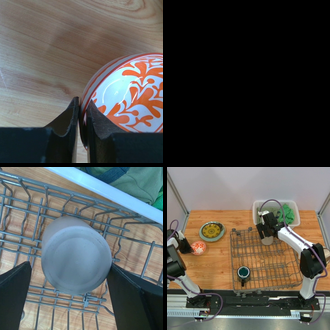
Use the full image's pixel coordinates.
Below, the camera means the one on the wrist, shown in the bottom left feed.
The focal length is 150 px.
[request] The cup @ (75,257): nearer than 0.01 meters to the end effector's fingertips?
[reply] no
